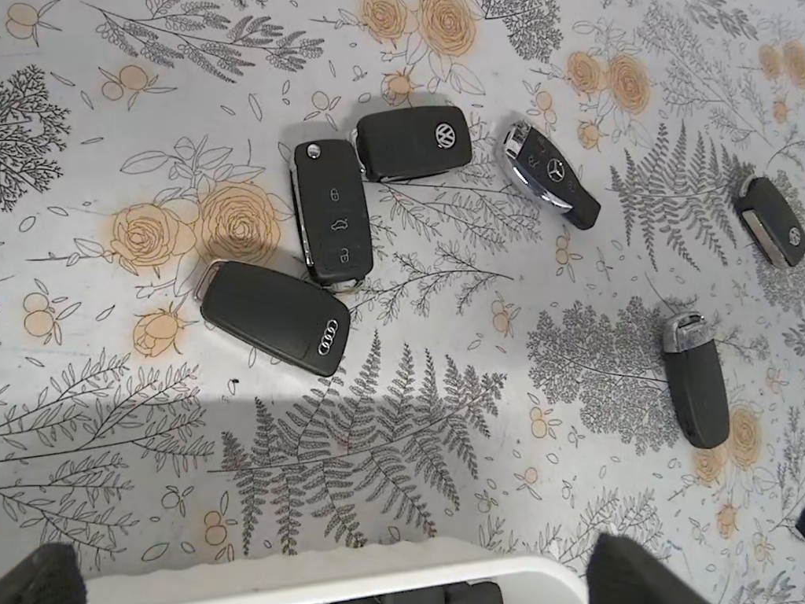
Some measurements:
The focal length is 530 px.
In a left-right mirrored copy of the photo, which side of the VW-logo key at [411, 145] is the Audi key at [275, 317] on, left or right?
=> Right.
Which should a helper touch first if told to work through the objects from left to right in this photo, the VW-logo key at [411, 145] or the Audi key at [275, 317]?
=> The Audi key.
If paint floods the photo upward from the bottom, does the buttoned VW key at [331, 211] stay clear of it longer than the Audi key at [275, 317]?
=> Yes.
